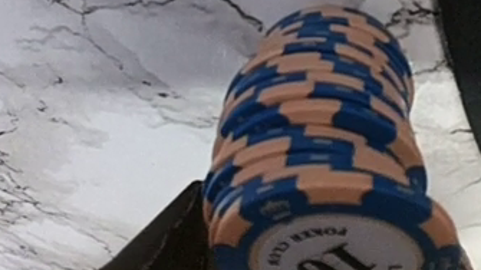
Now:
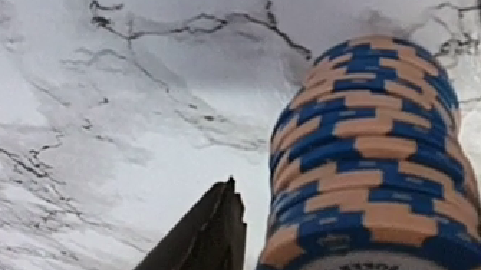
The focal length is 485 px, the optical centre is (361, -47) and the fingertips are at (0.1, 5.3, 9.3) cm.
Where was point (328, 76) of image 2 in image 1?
[278, 41]
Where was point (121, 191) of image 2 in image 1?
[77, 177]
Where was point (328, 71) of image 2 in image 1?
[279, 37]
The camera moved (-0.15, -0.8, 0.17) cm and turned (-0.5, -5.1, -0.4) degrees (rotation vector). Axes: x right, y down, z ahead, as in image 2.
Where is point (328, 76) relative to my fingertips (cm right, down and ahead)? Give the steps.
In image 1: (278, 41)
Lens distortion: small
Without the rotation = (278, 41) rotated by (0.5, 5.1, 0.4) degrees = (321, 35)
Disparity in y = 35 - 76 = -41 px
Pixels from centre = 35 - (-47) = 82 px
Depth = (focal length · move down - pixels from centre · move ahead) / disparity = (485 · (-0.8) - 82 · 0.17) / (-41) = (-388 - 13.94) / (-41) = -401.94 / (-41) = 9.8 cm
Right of the camera = (x - centre x) · depth / focal length = (328 - 361) · 9.8 / 485 = -0.7 cm
Down from the camera = (y - centre y) · depth / focal length = (76 - (-47)) · 9.8 / 485 = 2.5 cm
From the fingertips = (right, down, depth) - fingertips = (-0.7, 2.5, 9.8) - (0.1, 5.3, 9.3) = (-0.8, -2.8, 0.5) cm
Between the fingers? no
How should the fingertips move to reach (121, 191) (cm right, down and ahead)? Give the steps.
In image 1: (77, 177)
Lens distortion: large, but it has little effect on this depth
Without the rotation = (77, 177) rotated by (0.5, 5.1, 0.4) degrees = (132, 160)
Disparity in y = 160 - 191 = -31 px
Pixels from centre = 160 - (-47) = 207 px
Depth = (focal length · move down - pixels from centre · move ahead) / disparity = (485 · (-0.8) - 207 · 0.17) / (-31) = (-388 - 35.19) / (-31) = -423.19 / (-31) = 13.7 cm
Right of the camera ≈ -8.2 cm
Down from the camera ≈ 8.1 cm
From the fingertips = (right, down, depth) - fingertips = (-8.2, 8.1, 13.7) - (0.1, 5.3, 9.3) = (-8.3, 2.8, 4.4) cm
Between the fingers? no
